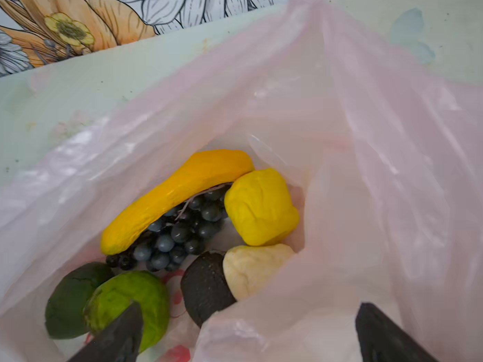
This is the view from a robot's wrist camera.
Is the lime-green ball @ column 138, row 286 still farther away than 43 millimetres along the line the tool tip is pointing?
yep
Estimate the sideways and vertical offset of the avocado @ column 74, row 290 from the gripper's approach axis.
left 187 millimetres, down 116 millimetres
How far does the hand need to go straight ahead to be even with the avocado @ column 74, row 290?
around 106 millimetres
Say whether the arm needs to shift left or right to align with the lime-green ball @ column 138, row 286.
left
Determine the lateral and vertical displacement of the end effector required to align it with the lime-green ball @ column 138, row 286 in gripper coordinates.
left 112 millimetres, down 101 millimetres
